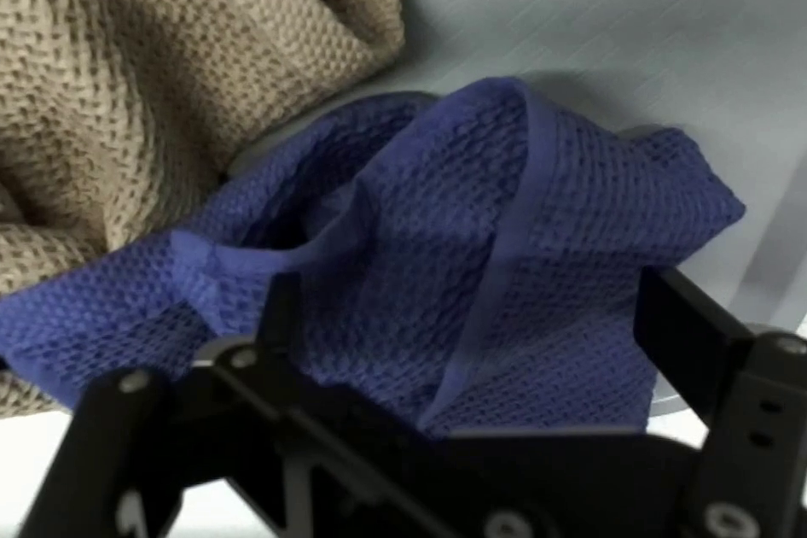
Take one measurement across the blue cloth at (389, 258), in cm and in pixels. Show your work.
True span ≈ 17.4 cm
Endpoints: (71, 271), (698, 247)
Span in the image = √((698 - 71)² + (271 - 247)²) = 627 px
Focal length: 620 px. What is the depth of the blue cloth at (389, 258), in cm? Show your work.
Distance from the camera = focal length · true span / span in the image = 620 · 17.4 / 627 = 17.2 cm
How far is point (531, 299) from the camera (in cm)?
17.4
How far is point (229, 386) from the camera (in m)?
0.11
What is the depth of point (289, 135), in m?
0.21
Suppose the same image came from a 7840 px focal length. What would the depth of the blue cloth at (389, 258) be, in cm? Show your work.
Distance from the camera = focal length · true span / span in the image = 7840 · 17.4 / 627 = 217.6 cm
